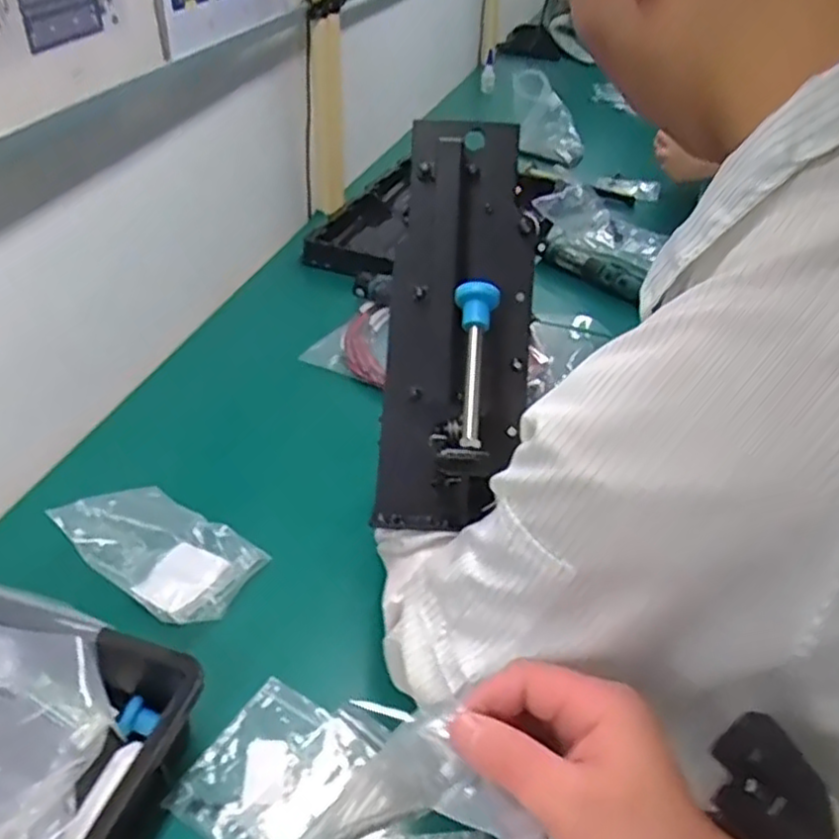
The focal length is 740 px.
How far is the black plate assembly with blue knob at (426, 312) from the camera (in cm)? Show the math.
Edges: (477, 122), (442, 532)
Physical size ≈ 27.9 cm
Apparent size = √((477 − 442)² + (532 − 122)²) = 411 px
Distance from the camera = focal length × physical size / apparent size = 740 × 27.9 / 411 = 50.2 cm
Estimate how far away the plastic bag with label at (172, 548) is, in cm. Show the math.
Edges: (71, 502), (221, 618)
Physical size ≈ 18.7 cm
Apparent size = √((221 − 71)² + (618 − 502)²) = 190 px
Distance from the camera = focal length × physical size / apparent size = 740 × 18.7 / 190 = 72.8 cm
